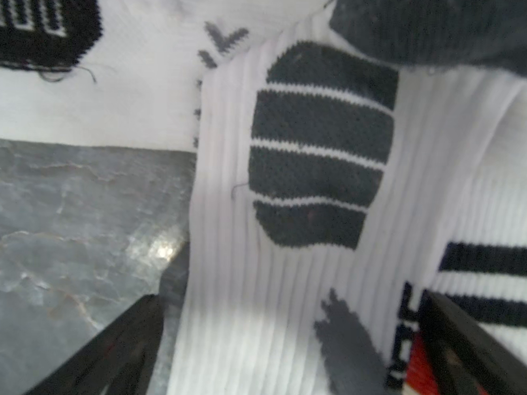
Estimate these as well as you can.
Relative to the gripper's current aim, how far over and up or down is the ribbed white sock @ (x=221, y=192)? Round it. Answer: Left: 2 cm, then up: 4 cm
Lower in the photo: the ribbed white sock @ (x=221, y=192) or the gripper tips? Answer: The gripper tips
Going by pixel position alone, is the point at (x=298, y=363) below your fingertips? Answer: Yes
